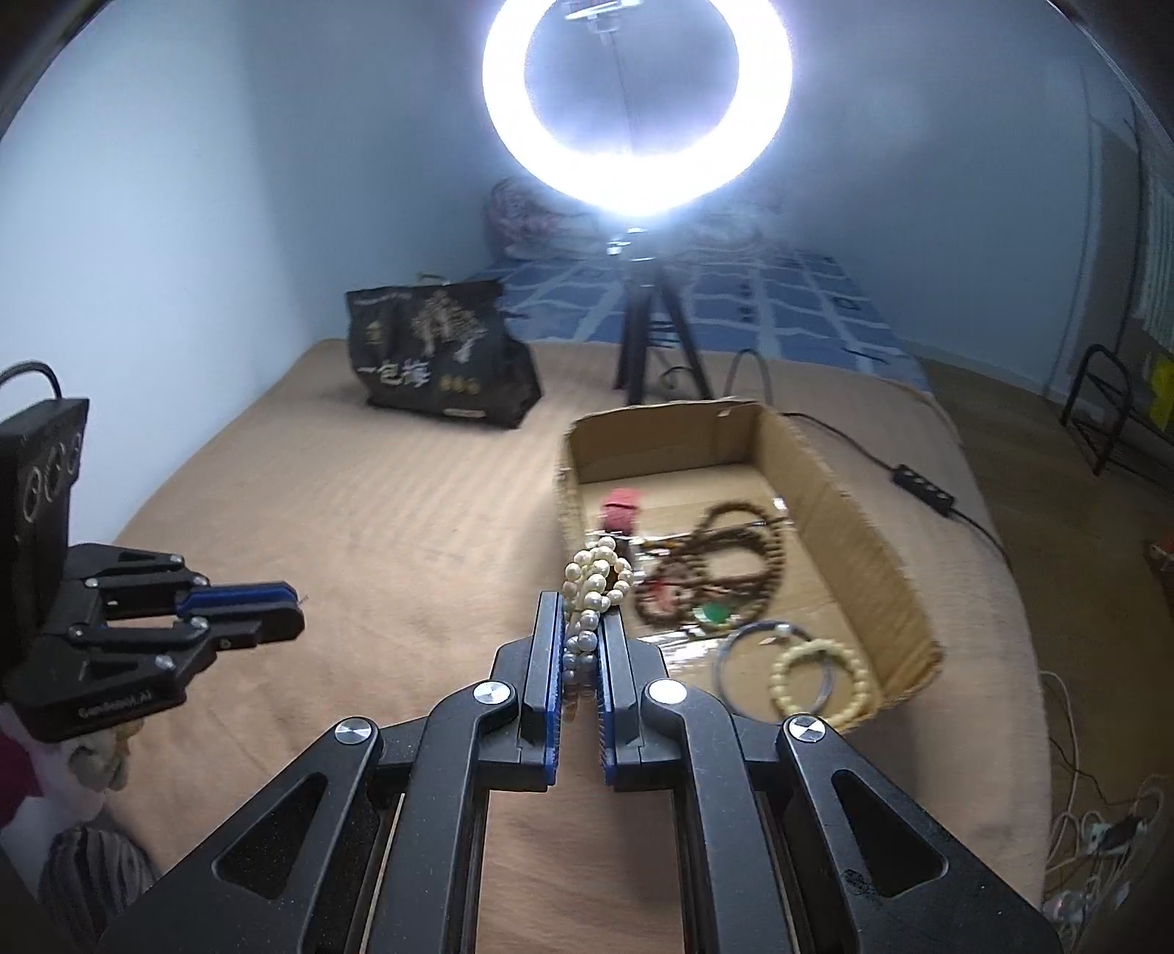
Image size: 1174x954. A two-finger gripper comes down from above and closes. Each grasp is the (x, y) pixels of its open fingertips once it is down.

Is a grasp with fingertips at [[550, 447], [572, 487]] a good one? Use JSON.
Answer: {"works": false, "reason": "finger_hits_object"}

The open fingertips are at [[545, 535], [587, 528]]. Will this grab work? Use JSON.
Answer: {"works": true}

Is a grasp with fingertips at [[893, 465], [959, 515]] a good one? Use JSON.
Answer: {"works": true}

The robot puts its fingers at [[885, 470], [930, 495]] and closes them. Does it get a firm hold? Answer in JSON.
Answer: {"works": false, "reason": "finger_hits_object"}

